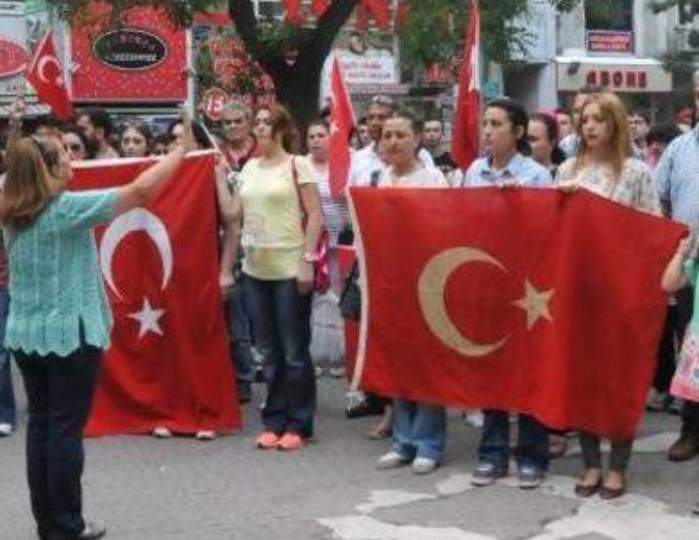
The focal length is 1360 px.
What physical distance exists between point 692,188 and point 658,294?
3.06ft

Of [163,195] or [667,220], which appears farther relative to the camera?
[163,195]

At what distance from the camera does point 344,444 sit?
24.5 feet

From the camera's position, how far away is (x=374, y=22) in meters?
26.8

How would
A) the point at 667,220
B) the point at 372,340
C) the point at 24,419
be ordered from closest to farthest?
the point at 667,220 < the point at 372,340 < the point at 24,419

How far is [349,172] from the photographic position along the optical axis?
8.30 metres

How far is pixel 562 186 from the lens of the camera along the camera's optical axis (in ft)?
20.4

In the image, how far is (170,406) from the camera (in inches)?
307

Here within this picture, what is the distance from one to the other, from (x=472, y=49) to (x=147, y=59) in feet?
60.8

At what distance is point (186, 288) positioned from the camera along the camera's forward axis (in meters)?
7.70

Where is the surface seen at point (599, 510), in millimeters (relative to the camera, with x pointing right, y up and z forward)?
(1096, -1053, 5962)

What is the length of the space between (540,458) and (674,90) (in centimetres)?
2632

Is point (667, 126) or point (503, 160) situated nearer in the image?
point (503, 160)

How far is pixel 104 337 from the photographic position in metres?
5.72

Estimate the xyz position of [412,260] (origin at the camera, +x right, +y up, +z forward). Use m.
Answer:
(0.32, 0.05, 6.95)

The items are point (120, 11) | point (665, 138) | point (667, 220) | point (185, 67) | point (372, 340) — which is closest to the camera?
point (667, 220)

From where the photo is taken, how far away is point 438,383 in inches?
269

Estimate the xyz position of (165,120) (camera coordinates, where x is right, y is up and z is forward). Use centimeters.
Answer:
(-335, 272, 2491)

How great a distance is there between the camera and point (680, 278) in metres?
5.86

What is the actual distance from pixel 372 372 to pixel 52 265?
2055 millimetres

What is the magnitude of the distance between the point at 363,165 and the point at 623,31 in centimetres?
2743

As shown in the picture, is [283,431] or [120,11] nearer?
[283,431]

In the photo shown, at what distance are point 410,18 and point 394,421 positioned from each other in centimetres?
724
